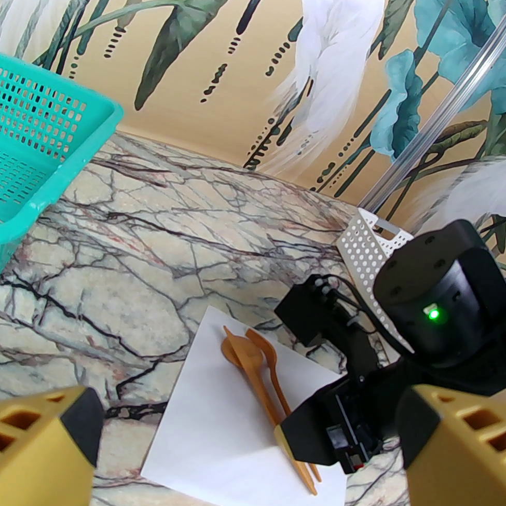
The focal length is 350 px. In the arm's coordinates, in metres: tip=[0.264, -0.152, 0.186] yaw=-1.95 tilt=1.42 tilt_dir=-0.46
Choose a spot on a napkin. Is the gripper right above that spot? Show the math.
Napkin: pixel (216, 450)
Spot straight below the gripper: (112, 483)
Offset right in the image ≈ 0.080 m
Offset up in the image ≈ 0.047 m
Image right, in the arm's axes = (cos(yaw), sin(yaw)) = (cos(-1.95), sin(-1.95)) = (-0.370, -0.929)
Image up, in the arm's axes = (-sin(yaw), cos(yaw)) = (0.929, -0.370)
Move = offset right * image right + offset up * image up = 0.080 * (-0.370, -0.929) + 0.047 * (0.929, -0.370) = (0.014, -0.092) m
Goal = tip + move = (0.264, -0.152) + (0.014, -0.092) = (0.278, -0.244) m
Distance to move = sqrt(0.014^2 + (-0.092)^2) = 0.093 m
Lined up (within 0.02 m)? 0.093 >= 0.02, so no
